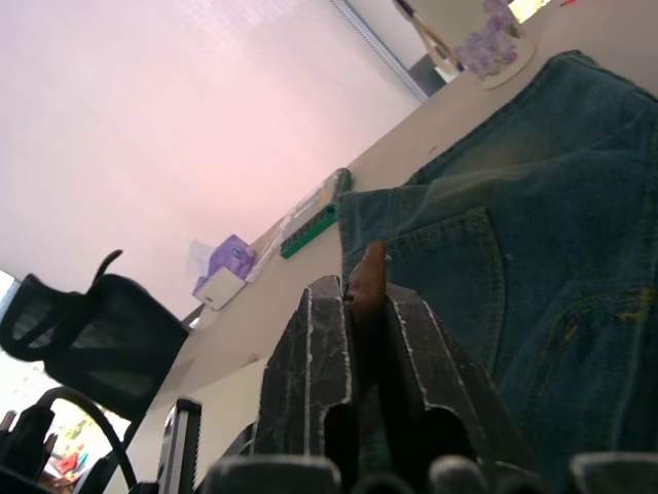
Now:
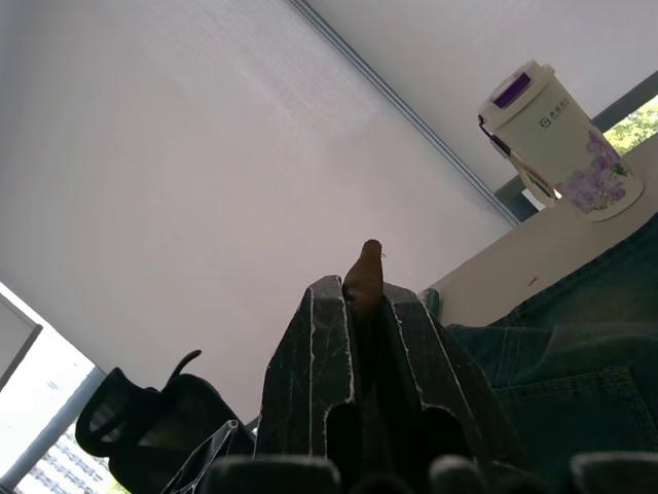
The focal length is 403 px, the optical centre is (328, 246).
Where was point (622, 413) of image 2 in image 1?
[476, 246]
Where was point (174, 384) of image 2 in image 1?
[98, 285]
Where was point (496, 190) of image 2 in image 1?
[408, 67]
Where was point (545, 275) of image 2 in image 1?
[442, 143]
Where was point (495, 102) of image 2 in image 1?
out of view
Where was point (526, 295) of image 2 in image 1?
[424, 164]
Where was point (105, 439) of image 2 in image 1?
[33, 346]
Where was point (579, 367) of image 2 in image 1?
[448, 213]
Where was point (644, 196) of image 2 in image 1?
[533, 59]
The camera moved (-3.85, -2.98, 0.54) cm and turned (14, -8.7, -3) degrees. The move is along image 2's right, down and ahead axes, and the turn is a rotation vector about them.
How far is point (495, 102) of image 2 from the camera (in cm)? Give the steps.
Match in image 1: out of view, so can't triangulate
Depth by eye: about 43.4 cm
